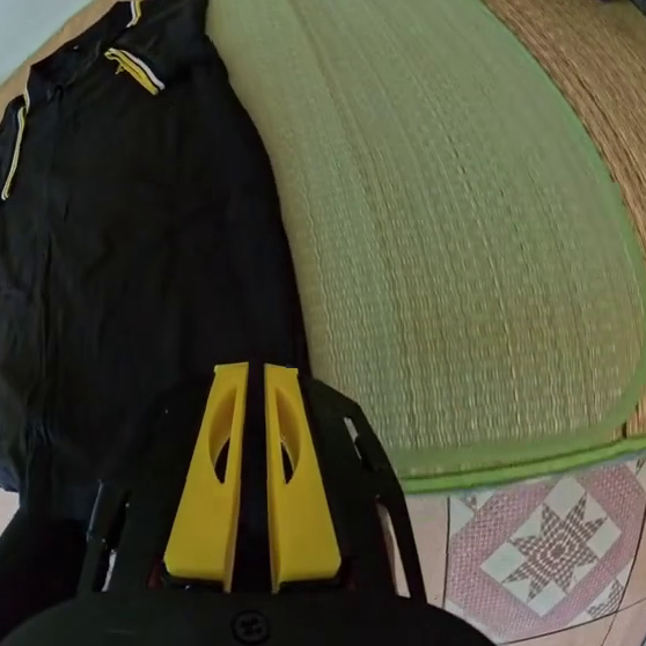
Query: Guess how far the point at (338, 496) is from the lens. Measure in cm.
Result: 7.0 centimeters.
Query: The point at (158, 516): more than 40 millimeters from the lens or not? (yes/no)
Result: Yes.
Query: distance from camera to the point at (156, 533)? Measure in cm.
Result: 5.1 centimeters.
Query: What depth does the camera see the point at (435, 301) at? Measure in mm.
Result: 209 millimeters.
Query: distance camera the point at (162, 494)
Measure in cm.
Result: 6.0 centimeters.
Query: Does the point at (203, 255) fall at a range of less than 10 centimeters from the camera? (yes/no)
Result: No.
